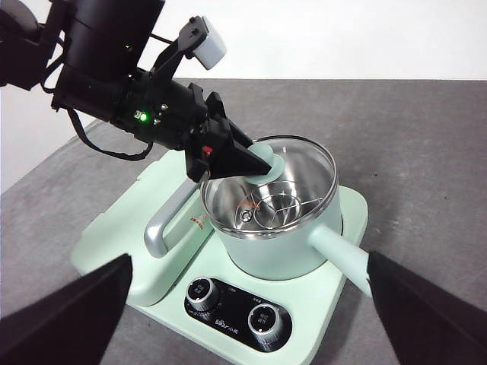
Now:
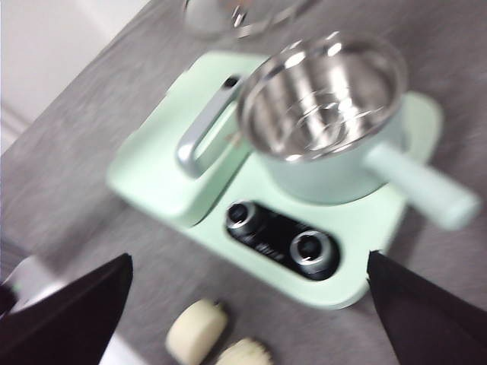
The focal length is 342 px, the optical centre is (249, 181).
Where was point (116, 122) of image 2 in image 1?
[81, 204]
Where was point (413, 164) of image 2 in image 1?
[346, 243]
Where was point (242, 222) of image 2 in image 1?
[202, 298]
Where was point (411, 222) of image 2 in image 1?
[350, 296]
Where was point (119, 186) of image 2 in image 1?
[82, 265]
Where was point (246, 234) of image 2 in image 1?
[205, 310]
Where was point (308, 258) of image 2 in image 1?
[263, 330]
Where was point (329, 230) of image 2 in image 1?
[280, 303]
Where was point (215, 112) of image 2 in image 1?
[182, 197]
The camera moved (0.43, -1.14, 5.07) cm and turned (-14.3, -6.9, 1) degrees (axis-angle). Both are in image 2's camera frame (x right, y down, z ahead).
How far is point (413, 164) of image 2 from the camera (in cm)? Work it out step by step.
Match in image 1: (346, 243)
Lens distortion: small
Without the rotation = (346, 243) rotated by (14.3, 6.9, -1) degrees = (391, 156)
Disparity in x = 391 − 413 = -22 px
Pixels from centre = 391 − 249 = 142 px
Depth = (focal length × move right − pixels from centre × move ahead) / disparity = (342 × 0.43 − 142 × 5.07) / (-22) = (147.06 − 719.94) / (-22) = -572.88 / (-22) = 26.0 cm
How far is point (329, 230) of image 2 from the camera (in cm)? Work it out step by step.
Match in image 1: (280, 303)
Lens distortion: small
Without the rotation = (280, 303) rotated by (14.3, 6.9, -1) degrees = (321, 213)
Disparity in y = 213 − 230 = -17 px
Pixels from centre = 213 − 181 = 32 px
Depth = (focal length × move down − pixels from centre × move ahead) / disparity = (342 × (-1.14) − 32 × 5.07) / (-17) = (-389.88 − 162.24) / (-17) = -552.12 / (-17) = 32.5 cm
